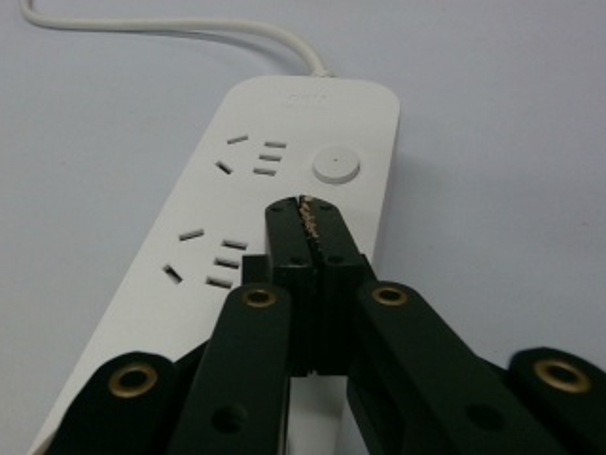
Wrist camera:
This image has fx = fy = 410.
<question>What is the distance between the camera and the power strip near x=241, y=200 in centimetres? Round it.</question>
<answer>Roughly 13 cm from the viewpoint.</answer>
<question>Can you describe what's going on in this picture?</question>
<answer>A dark robotic gripper with its jaws closed is held over a power strip lying on a plain, pale surface. The strip has slotted outlets and a round button, and its cord runs off toward the upper left.</answer>
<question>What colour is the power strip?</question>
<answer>White.</answer>
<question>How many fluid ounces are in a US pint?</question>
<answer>There are 16 US fluid ounces in a US pint.</answer>
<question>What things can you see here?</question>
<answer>I can see a power strip with its cord and a black gripper on a plain surface.</answer>
